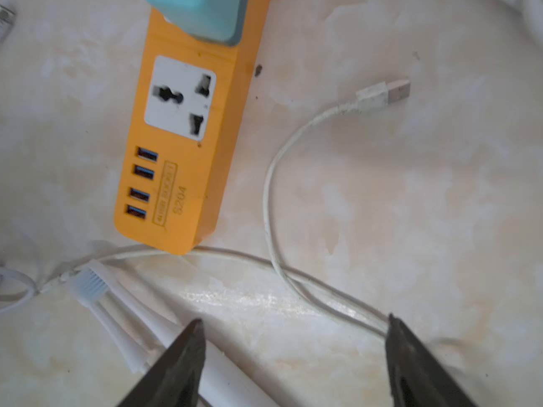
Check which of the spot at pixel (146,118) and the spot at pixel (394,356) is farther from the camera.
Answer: spot at pixel (146,118)
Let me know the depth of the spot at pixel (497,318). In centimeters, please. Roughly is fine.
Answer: 16
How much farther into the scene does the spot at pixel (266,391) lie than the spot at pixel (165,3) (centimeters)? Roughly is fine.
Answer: 11
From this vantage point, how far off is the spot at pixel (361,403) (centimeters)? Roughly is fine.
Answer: 19
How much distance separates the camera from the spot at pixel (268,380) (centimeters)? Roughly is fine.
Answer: 20
